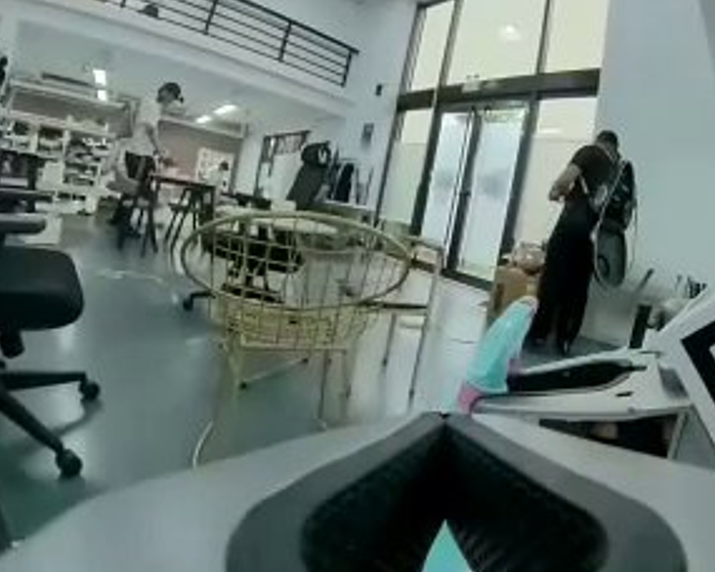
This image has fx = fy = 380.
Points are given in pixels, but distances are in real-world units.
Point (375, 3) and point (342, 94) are 1.71 m apart.
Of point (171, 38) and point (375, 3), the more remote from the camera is point (375, 3).
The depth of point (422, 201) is 4.88 m.
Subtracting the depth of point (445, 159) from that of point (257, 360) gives -2.88 m.
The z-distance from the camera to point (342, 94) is 5.47 m.
